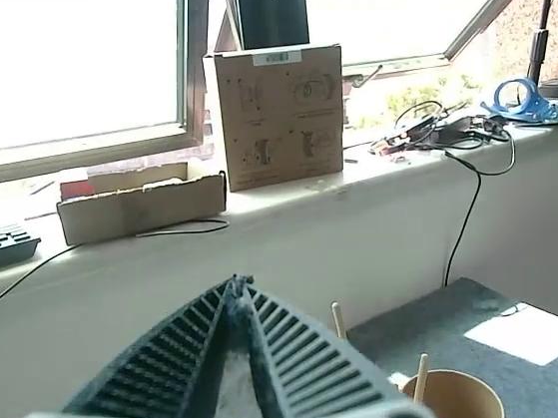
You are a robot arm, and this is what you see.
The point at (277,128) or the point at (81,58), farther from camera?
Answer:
The point at (81,58)
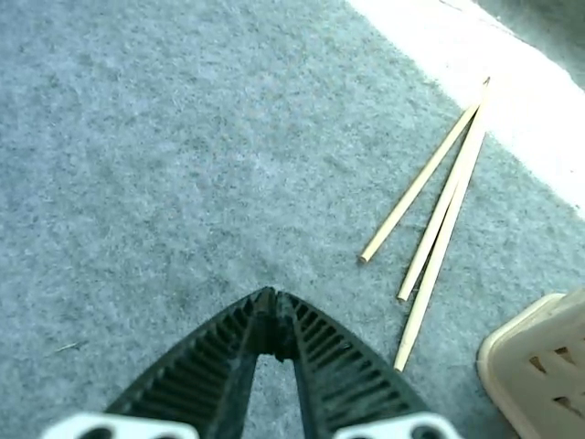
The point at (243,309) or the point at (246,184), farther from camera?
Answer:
The point at (246,184)
